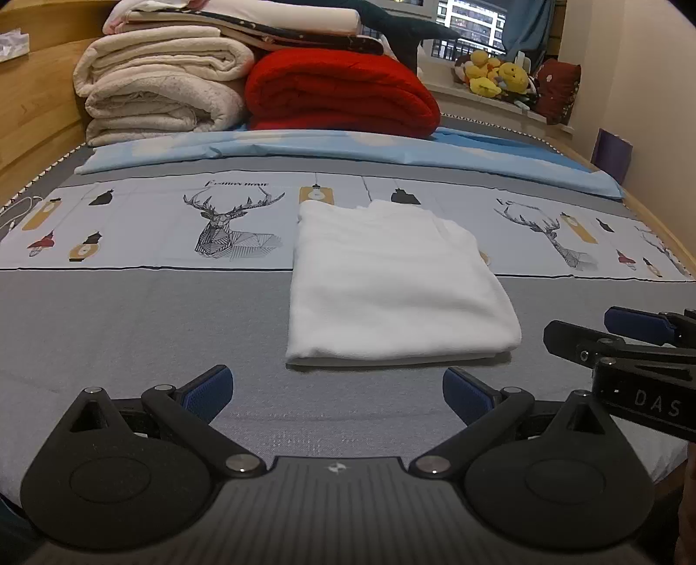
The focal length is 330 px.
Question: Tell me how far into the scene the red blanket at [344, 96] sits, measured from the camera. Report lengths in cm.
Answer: 77.4cm.

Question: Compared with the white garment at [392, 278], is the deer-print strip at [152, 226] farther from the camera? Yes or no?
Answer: Yes.

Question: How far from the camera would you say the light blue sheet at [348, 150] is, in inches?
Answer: 28.4in.

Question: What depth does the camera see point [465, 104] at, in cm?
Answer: 123.6cm.

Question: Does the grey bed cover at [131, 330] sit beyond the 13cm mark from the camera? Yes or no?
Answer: Yes.

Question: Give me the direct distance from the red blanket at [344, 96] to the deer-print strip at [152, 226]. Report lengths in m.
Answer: 0.622m.

